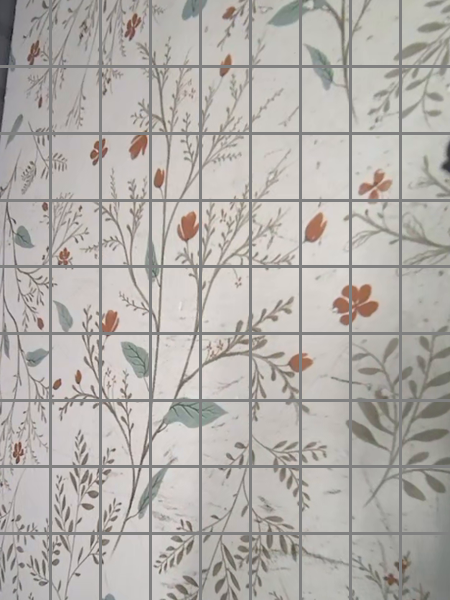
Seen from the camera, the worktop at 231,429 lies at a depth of 21.5 centimeters.
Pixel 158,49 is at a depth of 31.8 centimeters.
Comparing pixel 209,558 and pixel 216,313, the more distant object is pixel 216,313.
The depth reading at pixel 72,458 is 28.5 centimeters.
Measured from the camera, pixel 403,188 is 19.6 centimeters away.
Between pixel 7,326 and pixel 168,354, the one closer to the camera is pixel 168,354.
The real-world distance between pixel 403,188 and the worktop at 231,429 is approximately 11.6 centimeters.
